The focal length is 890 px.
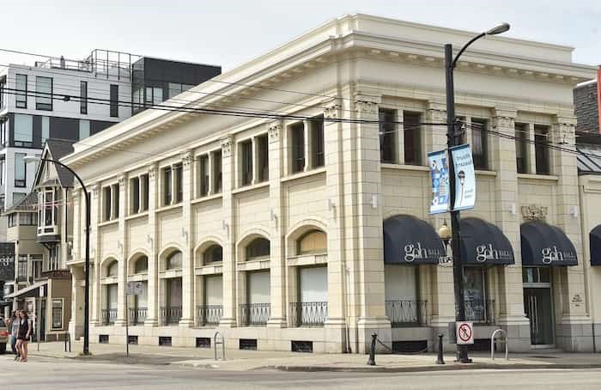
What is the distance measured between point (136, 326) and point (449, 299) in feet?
64.3

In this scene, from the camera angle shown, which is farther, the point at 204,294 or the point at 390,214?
the point at 204,294

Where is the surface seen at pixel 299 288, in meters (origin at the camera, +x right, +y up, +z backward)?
(-0.05, -3.57, -34.03)

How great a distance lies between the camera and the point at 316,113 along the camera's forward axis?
3288 cm

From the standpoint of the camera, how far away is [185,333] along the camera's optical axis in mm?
40625

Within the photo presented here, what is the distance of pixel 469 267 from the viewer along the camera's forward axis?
3284 cm

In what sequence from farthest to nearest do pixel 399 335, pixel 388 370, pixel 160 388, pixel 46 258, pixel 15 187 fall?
1. pixel 15 187
2. pixel 46 258
3. pixel 399 335
4. pixel 388 370
5. pixel 160 388

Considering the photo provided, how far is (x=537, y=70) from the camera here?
3438 cm

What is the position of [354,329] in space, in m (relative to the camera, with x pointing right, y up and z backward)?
(1.83, -4.58, -30.20)

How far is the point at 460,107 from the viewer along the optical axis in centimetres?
3334

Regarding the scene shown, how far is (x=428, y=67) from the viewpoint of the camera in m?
32.6

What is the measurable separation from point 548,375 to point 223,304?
19305 mm

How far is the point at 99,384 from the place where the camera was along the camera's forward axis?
19.9 m

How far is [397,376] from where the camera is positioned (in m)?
21.5

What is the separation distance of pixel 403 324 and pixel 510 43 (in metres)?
11.9

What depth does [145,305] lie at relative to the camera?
1801 inches

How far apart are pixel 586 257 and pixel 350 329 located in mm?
10729

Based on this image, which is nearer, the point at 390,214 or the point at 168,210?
the point at 390,214

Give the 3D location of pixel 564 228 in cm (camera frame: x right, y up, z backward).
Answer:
(1032, -129, -3466)

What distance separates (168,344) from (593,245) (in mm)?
19940

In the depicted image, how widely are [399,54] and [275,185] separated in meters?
7.25

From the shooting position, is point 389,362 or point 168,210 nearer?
point 389,362

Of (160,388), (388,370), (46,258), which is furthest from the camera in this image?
(46,258)
